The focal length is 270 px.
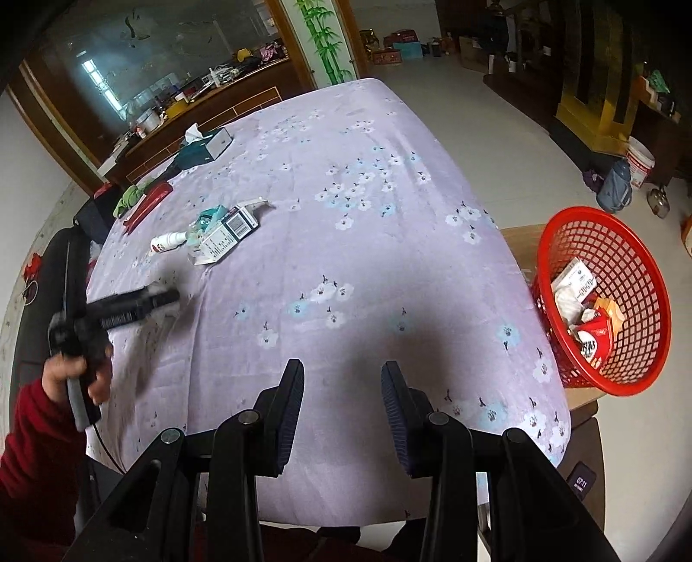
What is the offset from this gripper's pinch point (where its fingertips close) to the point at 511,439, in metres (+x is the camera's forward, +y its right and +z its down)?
(-0.069, 0.051, 0.006)

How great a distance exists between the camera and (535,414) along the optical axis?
0.502 feet

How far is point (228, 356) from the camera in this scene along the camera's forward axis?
0.27 metres

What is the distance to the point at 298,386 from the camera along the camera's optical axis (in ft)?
0.34

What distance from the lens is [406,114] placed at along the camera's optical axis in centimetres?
40.2

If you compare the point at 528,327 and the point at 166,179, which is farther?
the point at 166,179

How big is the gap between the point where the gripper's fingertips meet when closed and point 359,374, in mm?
96

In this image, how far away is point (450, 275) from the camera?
234 millimetres

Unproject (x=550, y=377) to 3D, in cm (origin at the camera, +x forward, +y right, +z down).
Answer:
(16.4, 17.5, 6.6)

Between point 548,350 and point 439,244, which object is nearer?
point 548,350

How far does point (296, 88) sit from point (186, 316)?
1085mm

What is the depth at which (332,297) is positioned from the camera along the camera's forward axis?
26.3 cm

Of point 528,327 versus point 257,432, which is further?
point 528,327

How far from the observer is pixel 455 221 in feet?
0.84

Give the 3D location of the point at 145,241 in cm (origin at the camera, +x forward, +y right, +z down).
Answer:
(45.3, -42.3, -12.3)

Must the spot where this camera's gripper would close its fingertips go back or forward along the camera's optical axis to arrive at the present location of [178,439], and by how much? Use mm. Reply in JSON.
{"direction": "back", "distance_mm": 68}

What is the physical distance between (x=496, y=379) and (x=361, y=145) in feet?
1.26

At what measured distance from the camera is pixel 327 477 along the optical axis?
180mm

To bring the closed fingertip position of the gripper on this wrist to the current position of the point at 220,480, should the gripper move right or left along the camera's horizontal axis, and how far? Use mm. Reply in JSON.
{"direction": "left", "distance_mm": 30}

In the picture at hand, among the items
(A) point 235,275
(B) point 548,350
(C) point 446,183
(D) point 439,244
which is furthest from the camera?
(A) point 235,275

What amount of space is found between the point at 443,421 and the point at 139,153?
5.135 ft

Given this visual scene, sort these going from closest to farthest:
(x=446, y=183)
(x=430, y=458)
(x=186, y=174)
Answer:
1. (x=430, y=458)
2. (x=446, y=183)
3. (x=186, y=174)

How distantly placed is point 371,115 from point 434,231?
335 mm

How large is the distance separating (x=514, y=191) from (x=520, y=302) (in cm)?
140.0

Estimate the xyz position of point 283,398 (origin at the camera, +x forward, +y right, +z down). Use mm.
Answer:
(89, -21, 36)

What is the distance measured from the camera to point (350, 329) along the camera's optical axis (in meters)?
0.24

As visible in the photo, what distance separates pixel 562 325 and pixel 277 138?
1.909ft
